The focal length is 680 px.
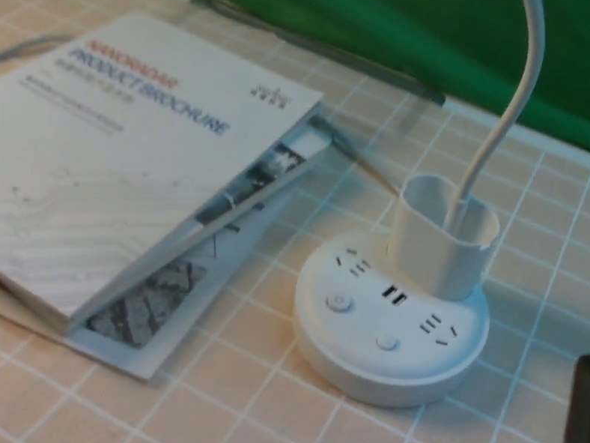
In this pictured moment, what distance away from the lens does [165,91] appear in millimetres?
583

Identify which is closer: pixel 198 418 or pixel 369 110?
pixel 198 418

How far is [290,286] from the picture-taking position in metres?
0.496

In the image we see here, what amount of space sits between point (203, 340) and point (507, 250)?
25.4cm

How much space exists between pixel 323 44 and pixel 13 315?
0.426 metres

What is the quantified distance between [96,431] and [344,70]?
0.438 meters

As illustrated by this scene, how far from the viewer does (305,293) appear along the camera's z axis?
0.454m

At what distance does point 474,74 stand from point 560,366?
0.326 m

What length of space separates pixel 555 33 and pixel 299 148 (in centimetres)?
26.9

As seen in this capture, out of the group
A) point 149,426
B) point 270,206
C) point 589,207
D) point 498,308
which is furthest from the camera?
point 589,207

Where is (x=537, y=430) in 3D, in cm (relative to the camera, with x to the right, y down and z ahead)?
(15.7, 13.6, 42.9)

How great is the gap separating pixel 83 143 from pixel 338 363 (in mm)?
261

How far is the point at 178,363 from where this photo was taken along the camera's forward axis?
443 millimetres

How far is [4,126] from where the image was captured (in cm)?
53.9

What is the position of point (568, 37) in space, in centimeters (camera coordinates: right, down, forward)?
(25.0, -16.9, 60.5)

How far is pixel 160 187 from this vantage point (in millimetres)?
498

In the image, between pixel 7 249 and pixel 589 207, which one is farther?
pixel 589 207

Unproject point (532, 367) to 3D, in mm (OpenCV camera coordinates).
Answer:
(166, 102, 463)

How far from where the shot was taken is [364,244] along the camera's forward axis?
1.601 ft

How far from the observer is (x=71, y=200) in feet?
1.587

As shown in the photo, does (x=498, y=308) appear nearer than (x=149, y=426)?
No

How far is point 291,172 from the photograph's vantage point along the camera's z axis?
535 millimetres

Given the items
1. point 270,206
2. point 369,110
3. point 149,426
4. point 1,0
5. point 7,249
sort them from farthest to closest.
1. point 1,0
2. point 369,110
3. point 270,206
4. point 7,249
5. point 149,426
